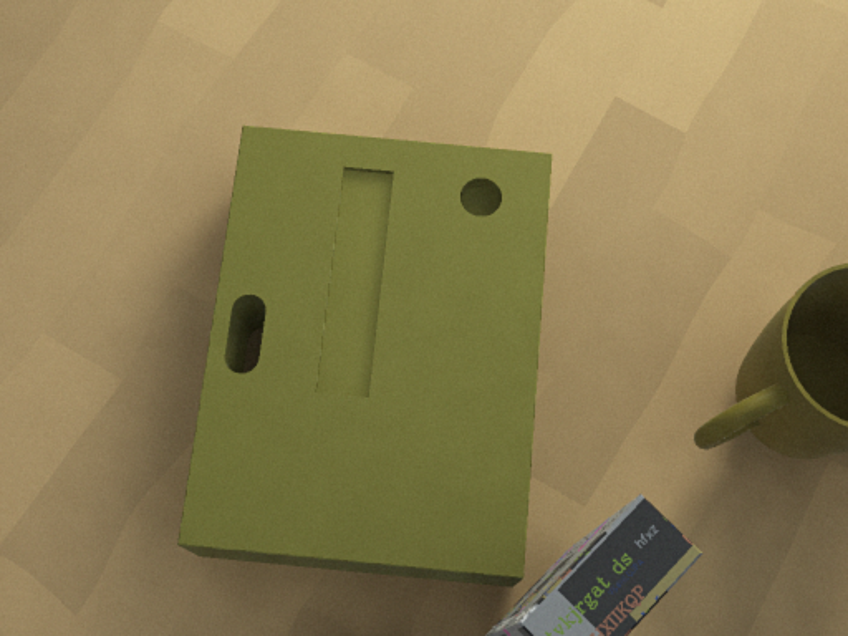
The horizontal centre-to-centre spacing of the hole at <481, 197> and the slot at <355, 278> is 7.0 cm.
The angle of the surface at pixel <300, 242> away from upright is 90°.
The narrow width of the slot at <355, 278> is 2.4 cm.
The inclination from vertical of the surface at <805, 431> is 2°.
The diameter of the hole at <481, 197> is 1.9 cm.
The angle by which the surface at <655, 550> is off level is 0°.
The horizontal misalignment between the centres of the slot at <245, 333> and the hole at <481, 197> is 12.5 cm.
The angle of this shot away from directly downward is 17°.
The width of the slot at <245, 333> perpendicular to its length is 1.5 cm.
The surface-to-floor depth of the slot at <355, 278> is 0.3 cm.
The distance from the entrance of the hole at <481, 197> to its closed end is 1.0 cm.
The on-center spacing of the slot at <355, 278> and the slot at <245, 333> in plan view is 5.5 cm.
